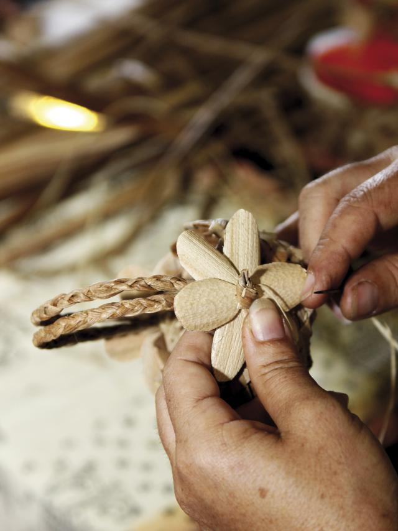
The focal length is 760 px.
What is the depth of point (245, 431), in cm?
34.3
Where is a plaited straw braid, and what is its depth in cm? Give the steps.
Location: (105, 293)
Edge pixels: (32, 313), (187, 281)
Span in the image = sqrt((187 - 32)^2 + (313 - 281)^2) = 158 px
Actual span ≈ 7.5 cm
Distance = focal length * actual span / span in the image = 760 * 7.5 / 158 = 36.1 cm
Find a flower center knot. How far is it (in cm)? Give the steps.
Location: (245, 290)
Edge pixels: (244, 269), (246, 309)
Span in the image = sqrt((246 - 244)^2 + (309 - 269)^2) = 40 px
Actual span ≈ 1.9 cm
Distance = focal length * actual span / span in the image = 760 * 1.9 / 40 = 36.1 cm
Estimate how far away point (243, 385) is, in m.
0.386
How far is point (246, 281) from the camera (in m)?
0.361
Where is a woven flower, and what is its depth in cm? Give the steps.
Location: (230, 288)
Edge pixels: (217, 378), (247, 212)
Span in the image = sqrt((247 - 217)^2 + (378 - 212)^2) = 169 px
Actual span ≈ 8.2 cm
Distance = focal length * actual span / span in the image = 760 * 8.2 / 169 = 36.9 cm
